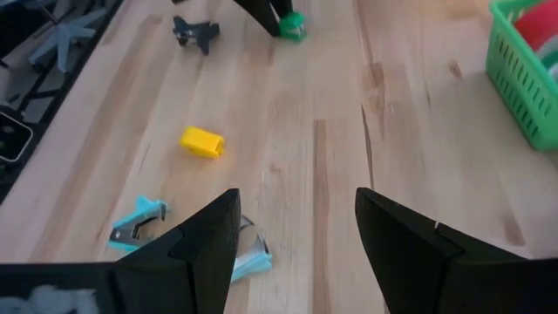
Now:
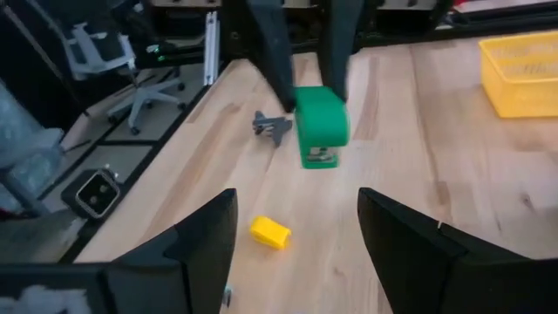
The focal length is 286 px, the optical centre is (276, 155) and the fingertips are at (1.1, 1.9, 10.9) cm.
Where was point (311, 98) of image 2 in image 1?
out of view
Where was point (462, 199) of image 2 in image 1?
[394, 76]
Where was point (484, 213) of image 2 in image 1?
[415, 87]
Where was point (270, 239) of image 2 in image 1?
[204, 149]
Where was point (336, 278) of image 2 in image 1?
[273, 175]
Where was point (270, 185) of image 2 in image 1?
[201, 96]
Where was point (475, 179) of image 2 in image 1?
[408, 54]
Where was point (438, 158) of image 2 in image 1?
[372, 39]
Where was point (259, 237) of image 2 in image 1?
[193, 149]
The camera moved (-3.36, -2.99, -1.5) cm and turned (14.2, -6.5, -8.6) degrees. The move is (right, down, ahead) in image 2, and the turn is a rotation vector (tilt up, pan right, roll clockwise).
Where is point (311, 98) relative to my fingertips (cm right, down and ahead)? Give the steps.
Same point in image 1: out of view, so can't triangulate
Depth by eye ≈ 11.8 cm
Right of the camera = (x - centre x) · depth / focal length = (311 - 276) · 11.8 / 286 = 1.4 cm
Down from the camera = (y - centre y) · depth / focal length = (98 - 155) · 11.8 / 286 = -2.4 cm
Offset = (right, down, depth) - fingertips = (1.4, -2.4, 11.8) - (1.1, 1.9, 10.9) = (0.3, -4.3, 0.9) cm
Is that point where the fingertips would close? no
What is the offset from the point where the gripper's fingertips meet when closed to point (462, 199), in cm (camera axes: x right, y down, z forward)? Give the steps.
Same point in image 1: (394, 76)
Lens distortion: small
Corrected for the turn = (394, 76) rotated by (-14.2, 6.5, 8.6) degrees = (435, 168)
Parallax in y = 168 - 199 = -31 px
Pixels from centre = 168 - 155 = 13 px
Depth = (focal length · move down - pixels from centre · move ahead) / parallax = (286 · (-2.99) - 13 · (-1.5)) / (-31) = (-855.14 - (-19.5)) / (-31) = -835.64 / (-31) = 27.0 cm
Right of the camera ≈ 17.8 cm
Down from the camera ≈ 4.2 cm
Offset = (right, down, depth) - fingertips = (17.8, 4.2, 27.0) - (1.1, 1.9, 10.9) = (16.7, 2.3, 16.1) cm
Is that point where the fingertips would close? no
